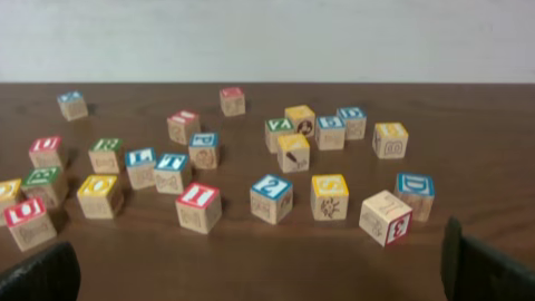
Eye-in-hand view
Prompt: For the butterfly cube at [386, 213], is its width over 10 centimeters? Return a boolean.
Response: false

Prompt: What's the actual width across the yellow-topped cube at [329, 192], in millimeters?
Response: 33 millimeters

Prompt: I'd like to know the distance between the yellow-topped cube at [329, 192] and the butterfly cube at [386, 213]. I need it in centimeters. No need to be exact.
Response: 5 centimeters

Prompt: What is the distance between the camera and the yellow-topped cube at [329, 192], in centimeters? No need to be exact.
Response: 32 centimeters

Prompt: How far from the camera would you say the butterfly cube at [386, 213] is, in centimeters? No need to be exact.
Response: 30 centimeters

